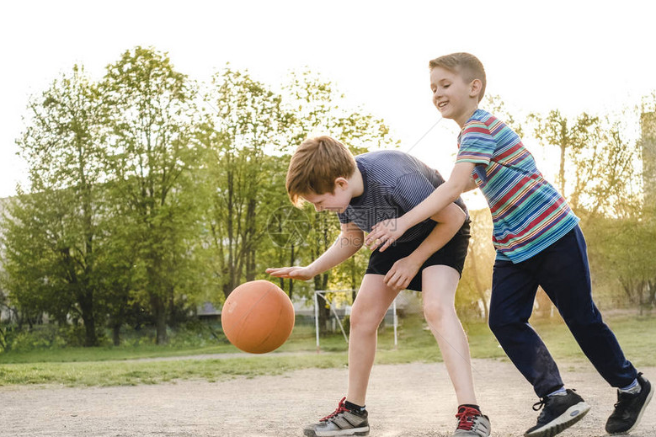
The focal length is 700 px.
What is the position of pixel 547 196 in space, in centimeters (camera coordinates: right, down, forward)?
(110, -11, 352)

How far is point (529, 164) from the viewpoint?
11.7 ft

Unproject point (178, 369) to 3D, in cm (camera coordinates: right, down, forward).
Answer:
(-222, 225, 1049)

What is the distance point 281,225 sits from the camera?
28.9 metres

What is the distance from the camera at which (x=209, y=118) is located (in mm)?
27366

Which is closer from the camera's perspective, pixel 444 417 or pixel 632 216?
pixel 444 417

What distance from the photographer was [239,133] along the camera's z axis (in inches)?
1097

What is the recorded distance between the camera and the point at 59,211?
26.0 metres

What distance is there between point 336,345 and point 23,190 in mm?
13602

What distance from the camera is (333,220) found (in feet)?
88.1

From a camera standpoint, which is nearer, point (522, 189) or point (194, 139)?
point (522, 189)

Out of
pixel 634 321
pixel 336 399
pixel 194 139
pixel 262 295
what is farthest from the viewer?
pixel 194 139

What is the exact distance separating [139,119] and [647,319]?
1940 centimetres

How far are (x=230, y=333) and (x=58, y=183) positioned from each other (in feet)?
77.7

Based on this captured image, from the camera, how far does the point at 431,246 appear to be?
363cm

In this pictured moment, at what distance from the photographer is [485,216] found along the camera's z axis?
27.1m

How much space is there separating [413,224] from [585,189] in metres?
22.8

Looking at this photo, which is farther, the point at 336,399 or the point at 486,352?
the point at 486,352

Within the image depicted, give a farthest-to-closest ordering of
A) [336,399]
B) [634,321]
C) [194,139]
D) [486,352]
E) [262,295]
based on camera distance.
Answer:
[194,139] → [634,321] → [486,352] → [336,399] → [262,295]

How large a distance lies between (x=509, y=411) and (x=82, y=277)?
24211 mm

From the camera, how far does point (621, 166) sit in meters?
24.4

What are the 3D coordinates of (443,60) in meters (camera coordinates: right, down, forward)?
(0.60, -0.83, 3.69)

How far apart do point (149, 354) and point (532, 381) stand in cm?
1818
